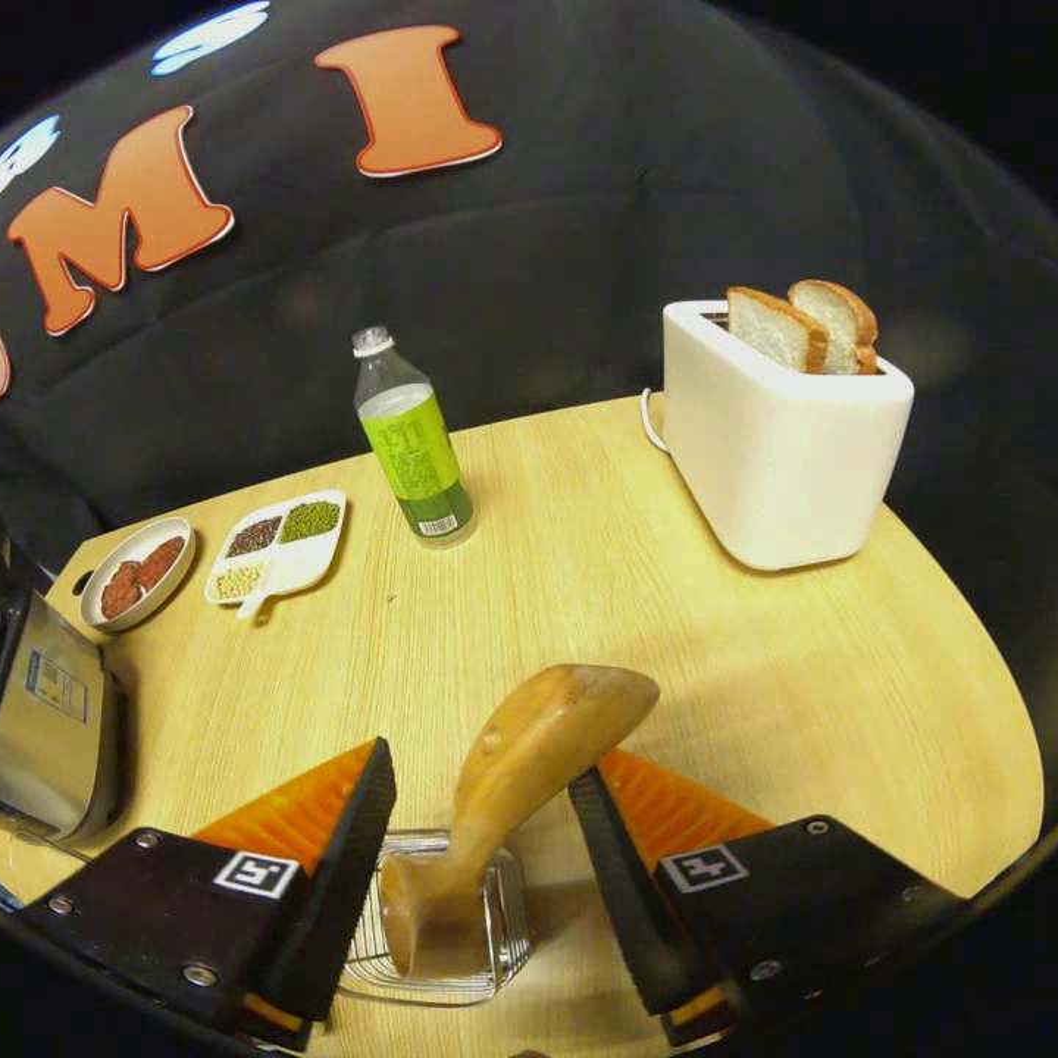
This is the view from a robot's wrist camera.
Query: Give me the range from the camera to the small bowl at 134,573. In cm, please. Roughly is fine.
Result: Around 48 centimetres
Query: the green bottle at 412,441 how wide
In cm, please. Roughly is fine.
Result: Around 6 centimetres
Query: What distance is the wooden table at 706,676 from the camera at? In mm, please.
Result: Around 245 millimetres
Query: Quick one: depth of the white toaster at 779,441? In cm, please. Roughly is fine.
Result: Around 21 centimetres
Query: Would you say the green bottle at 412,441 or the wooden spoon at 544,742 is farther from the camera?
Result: The green bottle
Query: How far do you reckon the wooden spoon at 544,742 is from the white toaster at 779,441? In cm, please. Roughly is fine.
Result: Around 21 centimetres
